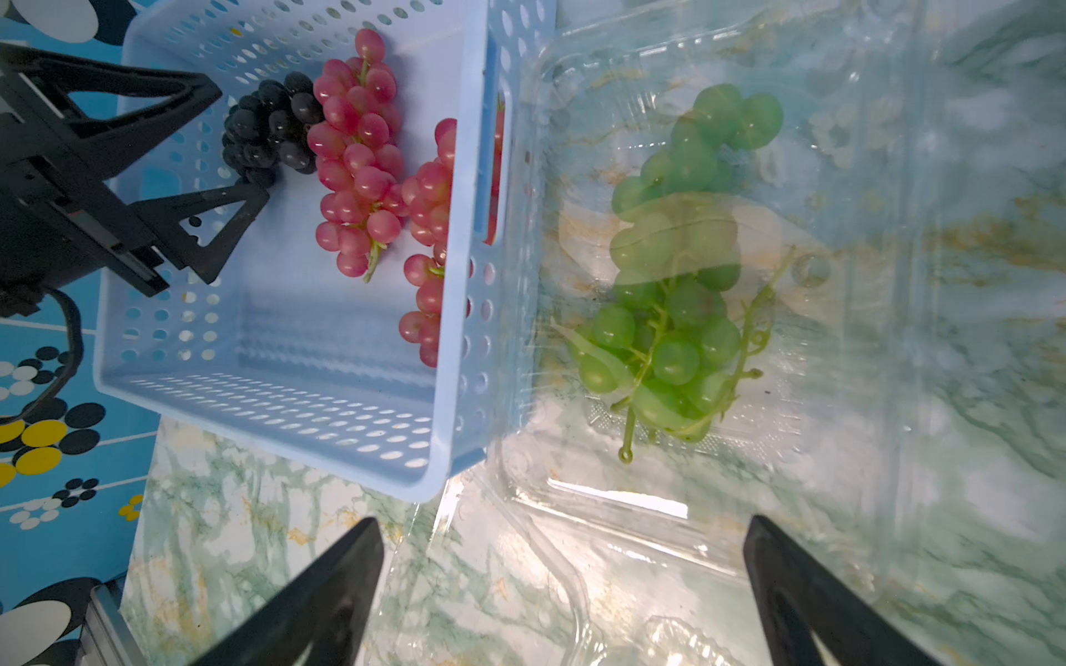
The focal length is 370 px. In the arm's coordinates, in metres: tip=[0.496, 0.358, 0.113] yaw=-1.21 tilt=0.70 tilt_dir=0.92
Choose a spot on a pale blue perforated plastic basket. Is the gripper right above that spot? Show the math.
Pale blue perforated plastic basket: pixel (271, 354)
Where the gripper would land: (631, 462)
Error right in the picture ≈ -0.296 m
Error up in the picture ≈ 0.049 m
Picture right, in the arm's axes = (cos(yaw), sin(yaw)) = (cos(-1.21), sin(-1.21)) = (0.353, -0.936)
Picture up, in the arm's axes = (-sin(yaw), cos(yaw)) = (0.936, 0.353)
Move = error right × picture right + error up × picture up = -0.296 × (0.353, -0.936) + 0.049 × (0.936, 0.353) = (-0.059, 0.294) m
Target = tip + move = (0.496, 0.358) + (-0.059, 0.294) = (0.437, 0.652) m
Distance to move = √((-0.059)² + 0.294²) = 0.300 m
Lined up (within 0.02 m)? 0.300 ≥ 0.02, so no
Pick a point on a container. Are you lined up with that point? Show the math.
Container: pixel (801, 454)
Where the gripper would land: (631, 462)
Error right in the picture ≈ 0.069 m
Error up in the picture ≈ 0.009 m
Picture right, in the arm's axes = (cos(yaw), sin(yaw)) = (cos(-1.21), sin(-1.21)) = (0.353, -0.936)
Picture up, in the arm's axes = (-sin(yaw), cos(yaw)) = (0.936, 0.353)
Move = error right × picture right + error up × picture up = 0.069 × (0.353, -0.936) + 0.009 × (0.936, 0.353) = (0.033, -0.061) m
Target = tip + move = (0.496, 0.358) + (0.033, -0.061) = (0.529, 0.297) m
Distance to move = √(0.033² + (-0.061)²) = 0.069 m
Lined up (within 0.02 m)? 0.069 ≥ 0.02, so no
